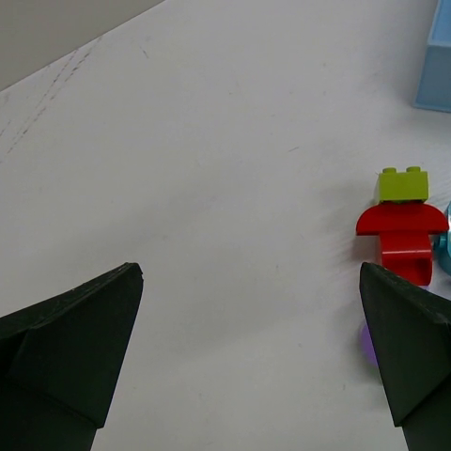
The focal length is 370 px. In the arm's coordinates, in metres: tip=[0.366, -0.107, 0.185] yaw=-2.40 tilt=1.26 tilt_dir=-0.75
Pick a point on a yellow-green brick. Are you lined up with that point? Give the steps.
Yellow-green brick: pixel (403, 184)
Spot straight below the gripper: (304, 319)
Error right in the picture ~ 0.081 m
Error up in the picture ~ 0.078 m
Picture right, in the arm's axes = (cos(yaw), sin(yaw)) = (cos(-2.40), sin(-2.40)) = (-0.737, -0.675)
Picture up, in the arm's axes = (-sin(yaw), cos(yaw)) = (0.675, -0.737)
Move = error right * picture right + error up * picture up = 0.081 * (-0.737, -0.675) + 0.078 * (0.675, -0.737) = (-0.007, -0.112) m
Goal = tip + move = (0.366, -0.107) + (-0.007, -0.112) = (0.359, -0.219) m
Distance to move = sqrt((-0.007)**2 + (-0.112)**2) = 0.112 m
Lined up (within 0.02 m)? 0.112 >= 0.02, so no
